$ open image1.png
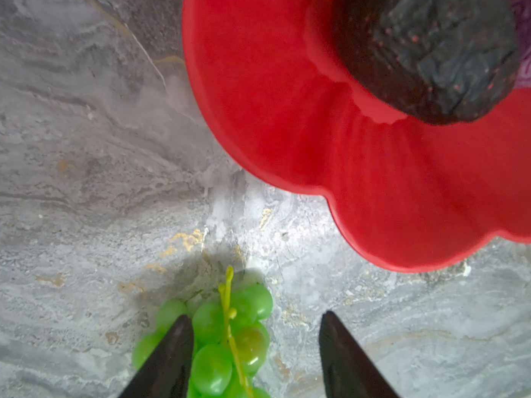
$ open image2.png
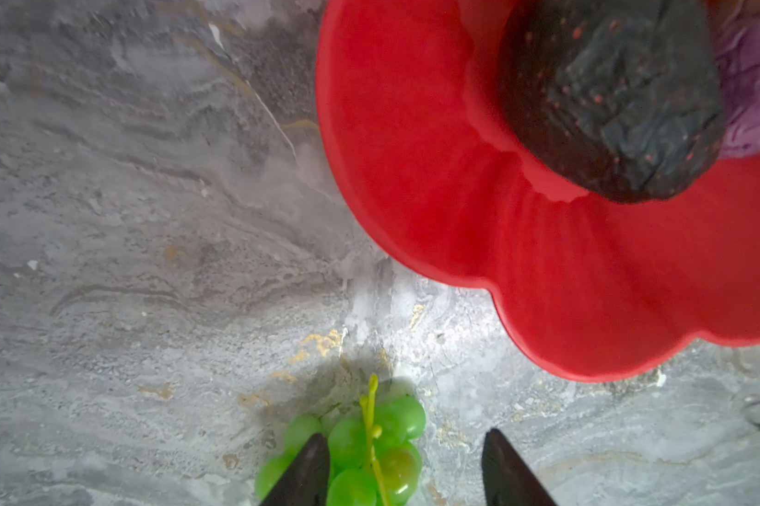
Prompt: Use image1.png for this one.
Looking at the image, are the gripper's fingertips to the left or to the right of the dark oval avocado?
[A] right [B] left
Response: [B] left

